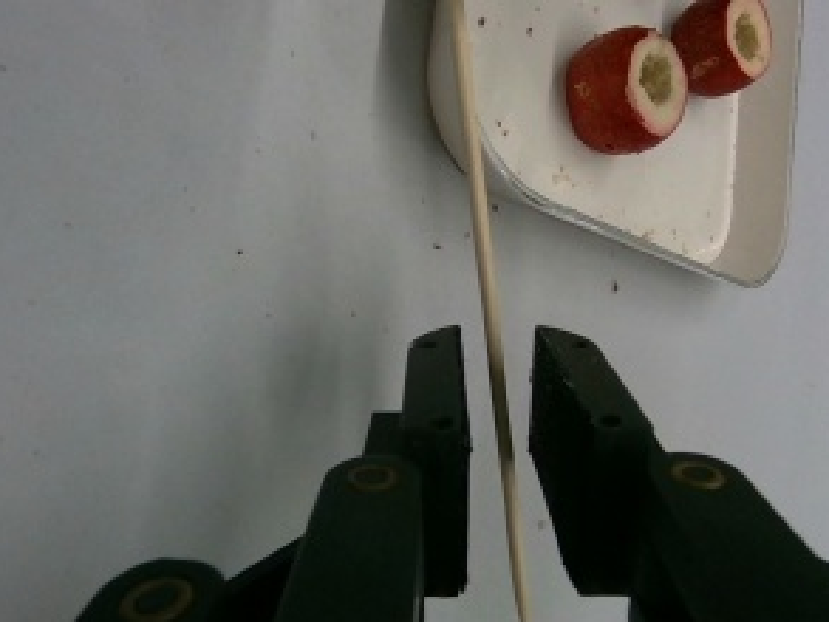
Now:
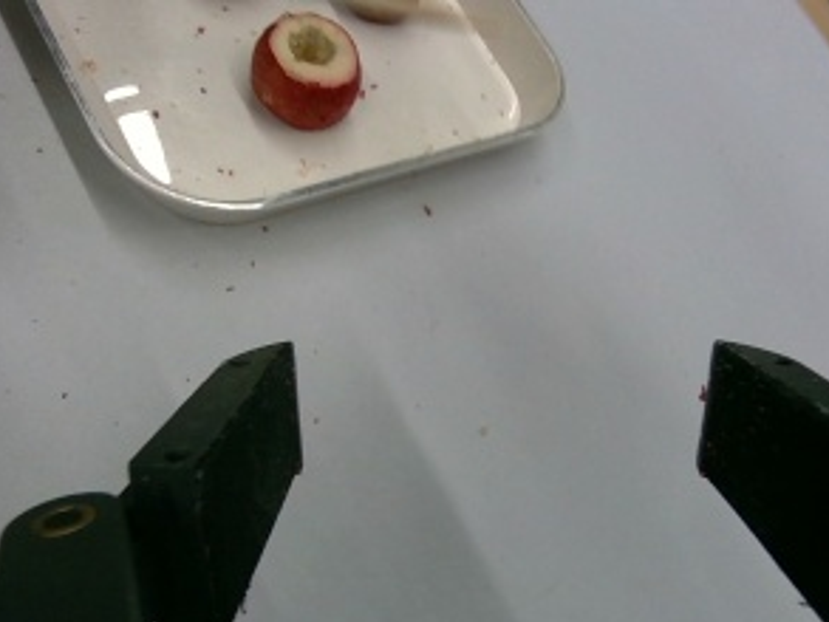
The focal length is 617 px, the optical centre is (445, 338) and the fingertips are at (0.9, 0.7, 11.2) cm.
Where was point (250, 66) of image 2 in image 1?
[587, 45]
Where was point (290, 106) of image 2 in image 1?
[599, 115]
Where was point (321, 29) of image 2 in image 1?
[670, 67]
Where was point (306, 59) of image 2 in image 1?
[643, 83]
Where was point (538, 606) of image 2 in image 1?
out of view
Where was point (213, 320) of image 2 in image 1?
[406, 267]
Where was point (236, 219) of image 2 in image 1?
[483, 179]
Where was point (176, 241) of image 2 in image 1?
[421, 163]
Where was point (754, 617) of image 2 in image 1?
out of view
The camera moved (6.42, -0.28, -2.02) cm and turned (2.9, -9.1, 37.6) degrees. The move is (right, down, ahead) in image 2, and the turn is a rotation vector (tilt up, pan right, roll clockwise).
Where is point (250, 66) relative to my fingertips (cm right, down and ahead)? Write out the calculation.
Same point in image 1: (587, 45)
Lens distortion: small
With the camera's turn undone = (587, 45) rotated by (-2.9, 9.1, -37.6) degrees = (480, 18)
Shift in x = 480 - 250 = 230 px
Pixels from centre = 480 - 445 = 35 px
Depth = (focal length * move right - pixels from centre * move ahead) / shift = (617 * 6.42 - 35 * (-2.02)) / 230 = (3961.14 - (-70.7)) / 230 = 4031.84 / 230 = 17.5 cm
Right of the camera = (x - centre x) * depth / focal length = (250 - 445) * 17.5 / 617 = -5.5 cm
Down from the camera = (y - centre y) * depth / focal length = (66 - 338) * 17.5 / 617 = -7.7 cm
Offset = (right, down, depth) - fingertips = (-5.5, -7.7, 17.5) - (0.9, 0.7, 11.2) = (-6.4, -8.4, 6.3) cm
Between the fingers? no
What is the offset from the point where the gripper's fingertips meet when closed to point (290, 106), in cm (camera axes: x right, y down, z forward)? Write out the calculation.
Same point in image 1: (599, 115)
Lens distortion: small
With the camera's turn undone = (599, 115) rotated by (-2.9, 9.1, -37.6) degrees = (532, 62)
Shift in x = 532 - 290 = 242 px
Pixels from centre = 532 - 445 = 87 px
Depth = (focal length * move right - pixels from centre * move ahead) / shift = (617 * 6.42 - 87 * (-2.02)) / 242 = (3961.14 - (-175.74)) / 242 = 4136.88 / 242 = 17.1 cm
Right of the camera = (x - centre x) * depth / focal length = (290 - 445) * 17.1 / 617 = -4.3 cm
Down from the camera = (y - centre y) * depth / focal length = (106 - 338) * 17.1 / 617 = -6.4 cm
Offset = (right, down, depth) - fingertips = (-4.3, -6.4, 17.1) - (0.9, 0.7, 11.2) = (-5.2, -7.1, 5.9) cm
Between the fingers? no
